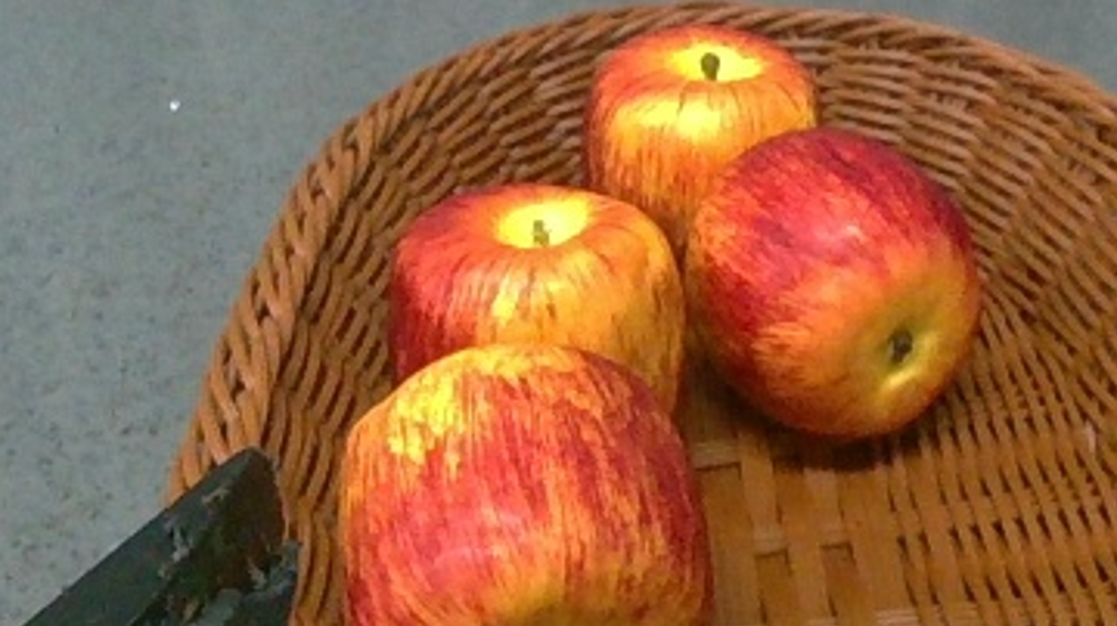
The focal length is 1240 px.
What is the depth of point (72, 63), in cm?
53.6
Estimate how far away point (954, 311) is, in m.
0.29
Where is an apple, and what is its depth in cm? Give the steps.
Location: (519, 543)
Edge pixels: (343, 581), (703, 516)
Span in pixels = √((703 - 343)² + (581 - 516)²) = 366 px
Physical span ≈ 6.3 cm
Depth = focal length × physical span / span in pixels = 1240 × 6.3 / 366 = 21.3 cm
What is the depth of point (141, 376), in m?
0.35
